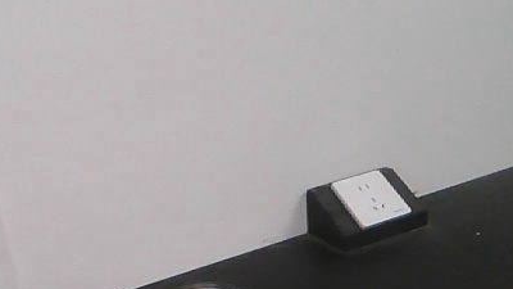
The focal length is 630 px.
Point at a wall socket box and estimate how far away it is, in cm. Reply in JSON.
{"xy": [366, 208], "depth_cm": 90.2}
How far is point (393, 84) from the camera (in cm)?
93.9
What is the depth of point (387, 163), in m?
0.981
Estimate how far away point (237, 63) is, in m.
0.820
